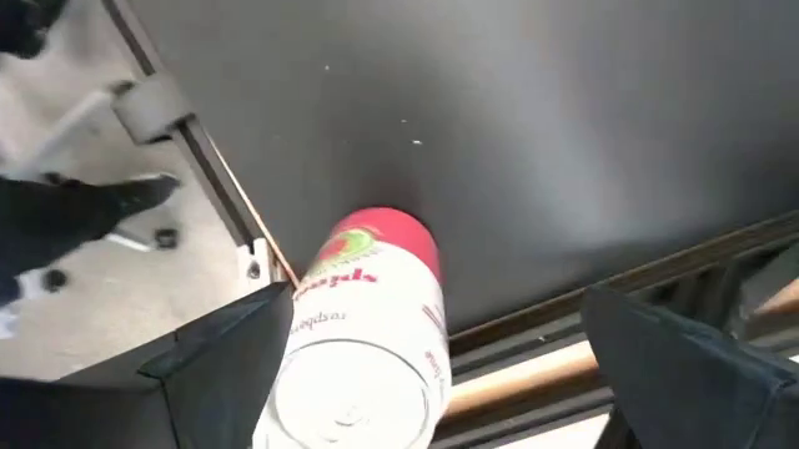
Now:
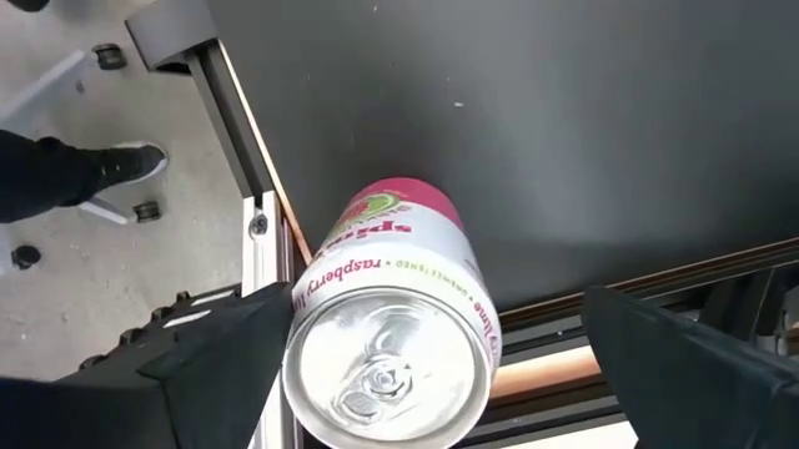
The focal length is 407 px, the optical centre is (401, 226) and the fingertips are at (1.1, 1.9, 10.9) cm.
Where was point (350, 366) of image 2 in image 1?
[318, 400]
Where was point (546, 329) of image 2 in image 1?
[533, 334]
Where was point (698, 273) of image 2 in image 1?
[683, 262]
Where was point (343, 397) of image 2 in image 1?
[312, 425]
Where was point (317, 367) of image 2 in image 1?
[291, 401]
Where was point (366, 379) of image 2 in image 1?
[331, 412]
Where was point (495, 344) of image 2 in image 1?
[443, 384]
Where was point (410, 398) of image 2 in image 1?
[366, 429]
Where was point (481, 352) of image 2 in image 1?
[424, 393]
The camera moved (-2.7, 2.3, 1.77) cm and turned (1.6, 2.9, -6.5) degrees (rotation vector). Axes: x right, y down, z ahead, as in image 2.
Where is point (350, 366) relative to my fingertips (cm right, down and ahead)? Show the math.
Same point in image 1: (318, 400)
Lens distortion: small
Without the rotation = (318, 400) rotated by (-1.6, -2.9, 6.5) degrees = (275, 404)
Shift in x = 275 - 350 = -75 px
Pixels from centre = 275 - 401 = -126 px
Depth = (focal length * move right - pixels from centre * move ahead) / shift = (407 * (-2.7) - (-126) * 1.77) / (-75) = (-1098.9 - (-223.02)) / (-75) = -875.88 / (-75) = 11.7 cm
Right of the camera = (x - centre x) * depth / focal length = (350 - 401) * 11.7 / 407 = -1.5 cm
Down from the camera = (y - centre y) * depth / focal length = (366 - 226) * 11.7 / 407 = 4.0 cm
From the fingertips = (right, down, depth) - fingertips = (-1.5, 4.0, 11.7) - (1.1, 1.9, 10.9) = (-2.6, 2.1, 0.8) cm
Between the fingers? no
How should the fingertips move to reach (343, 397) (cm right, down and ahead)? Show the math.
Same point in image 1: (312, 425)
Lens distortion: small
Without the rotation = (312, 425) rotated by (-1.6, -2.9, 6.5) degrees = (265, 429)
Shift in x = 265 - 343 = -78 px
Pixels from centre = 265 - 401 = -136 px
Depth = (focal length * move right - pixels from centre * move ahead) / shift = (407 * (-2.7) - (-136) * 1.77) / (-78) = (-1098.9 - (-240.72)) / (-78) = -858.18 / (-78) = 11.0 cm
Right of the camera = (x - centre x) * depth / focal length = (343 - 401) * 11.0 / 407 = -1.6 cm
Down from the camera = (y - centre y) * depth / focal length = (397 - 226) * 11.0 / 407 = 4.6 cm
From the fingertips = (right, down, depth) - fingertips = (-1.6, 4.6, 11.0) - (1.1, 1.9, 10.9) = (-2.7, 2.7, 0.1) cm
Between the fingers? no
